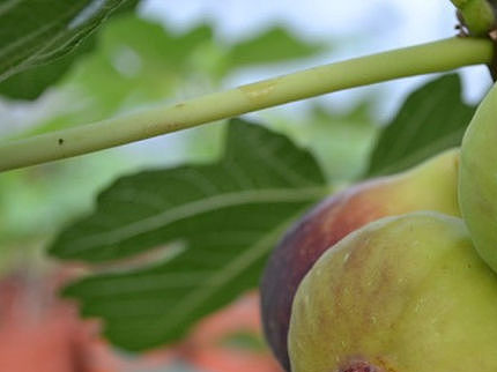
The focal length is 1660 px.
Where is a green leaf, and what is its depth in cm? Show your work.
Location: (188, 236)
Endpoints: (82, 310), (306, 153)
Apparent size = √((306 − 82)² + (310 − 153)²) = 274 px
True size ≈ 6.9 cm
Depth = focal length × true size / apparent size = 1660 × 6.9 / 274 = 41.8 cm
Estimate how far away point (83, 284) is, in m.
0.431
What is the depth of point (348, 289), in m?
0.283
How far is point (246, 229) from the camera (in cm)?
42.0
